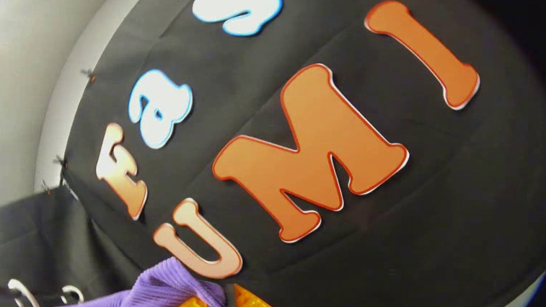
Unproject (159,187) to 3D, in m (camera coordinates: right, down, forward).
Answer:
(-0.349, 0.112, 0.640)

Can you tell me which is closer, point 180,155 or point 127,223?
point 180,155

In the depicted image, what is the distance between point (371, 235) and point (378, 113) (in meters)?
0.317

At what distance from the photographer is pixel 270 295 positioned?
2.048 ft

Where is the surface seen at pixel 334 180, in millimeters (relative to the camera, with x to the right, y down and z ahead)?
(138, 63, 499)

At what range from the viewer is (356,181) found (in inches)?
19.29

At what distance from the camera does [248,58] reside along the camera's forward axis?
521 mm

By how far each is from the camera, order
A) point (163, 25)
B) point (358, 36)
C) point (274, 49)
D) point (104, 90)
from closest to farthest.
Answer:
point (358, 36) → point (274, 49) → point (163, 25) → point (104, 90)

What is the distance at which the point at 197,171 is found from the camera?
0.593m

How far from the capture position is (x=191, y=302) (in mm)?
95

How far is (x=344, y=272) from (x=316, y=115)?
0.463m

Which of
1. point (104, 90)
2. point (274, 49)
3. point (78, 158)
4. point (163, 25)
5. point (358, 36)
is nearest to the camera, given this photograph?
point (358, 36)

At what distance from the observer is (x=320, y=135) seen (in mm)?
495

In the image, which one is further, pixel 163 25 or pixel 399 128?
pixel 163 25

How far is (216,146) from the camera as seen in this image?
56.7 cm

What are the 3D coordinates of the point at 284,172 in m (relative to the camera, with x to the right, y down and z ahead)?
(0.027, 0.048, 0.523)

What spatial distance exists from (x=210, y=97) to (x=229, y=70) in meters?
0.092

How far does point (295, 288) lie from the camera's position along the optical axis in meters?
0.593

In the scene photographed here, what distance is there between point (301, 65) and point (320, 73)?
0.046m

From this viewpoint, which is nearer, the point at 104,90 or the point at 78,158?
the point at 104,90

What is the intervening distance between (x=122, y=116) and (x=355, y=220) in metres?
0.795

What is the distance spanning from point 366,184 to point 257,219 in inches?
11.30

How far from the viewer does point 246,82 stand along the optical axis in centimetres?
53.1
